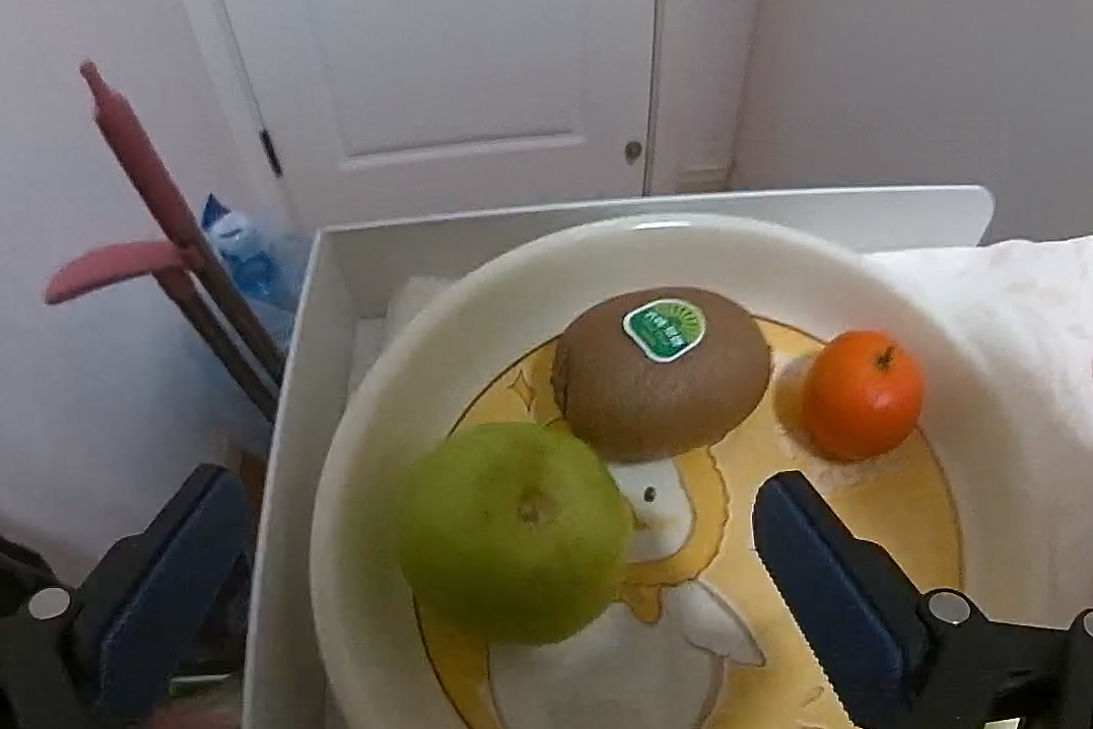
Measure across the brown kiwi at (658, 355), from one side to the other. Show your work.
Real size ≈ 4.5 cm
Edges: (647, 289), (677, 455)
Size in the image = √((677 - 647)² + (455 - 289)²) = 169 px
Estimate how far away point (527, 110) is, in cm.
114.2
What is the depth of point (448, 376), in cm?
17.8
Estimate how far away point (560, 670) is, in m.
0.135
